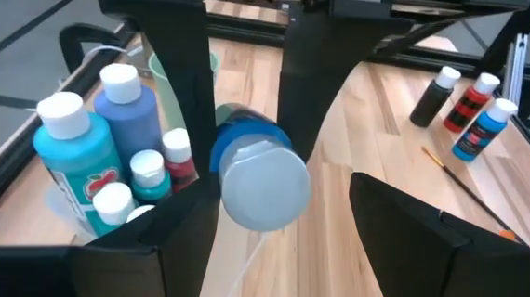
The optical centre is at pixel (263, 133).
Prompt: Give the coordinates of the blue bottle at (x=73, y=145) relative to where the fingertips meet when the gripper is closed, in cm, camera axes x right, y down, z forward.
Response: (-14.2, -1.0, 9.9)

